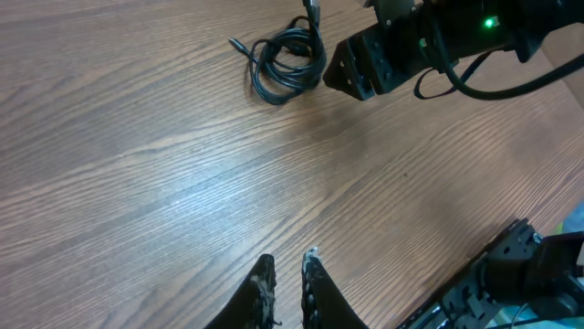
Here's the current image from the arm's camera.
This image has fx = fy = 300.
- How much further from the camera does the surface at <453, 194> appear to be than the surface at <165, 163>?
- About 132 mm
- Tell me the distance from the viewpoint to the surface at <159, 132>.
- About 385 mm
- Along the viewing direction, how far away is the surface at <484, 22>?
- About 223 mm
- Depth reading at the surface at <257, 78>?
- About 444 mm
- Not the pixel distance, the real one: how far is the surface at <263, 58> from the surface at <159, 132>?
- About 188 mm
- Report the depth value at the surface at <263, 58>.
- About 452 mm
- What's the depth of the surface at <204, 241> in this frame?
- About 363 mm
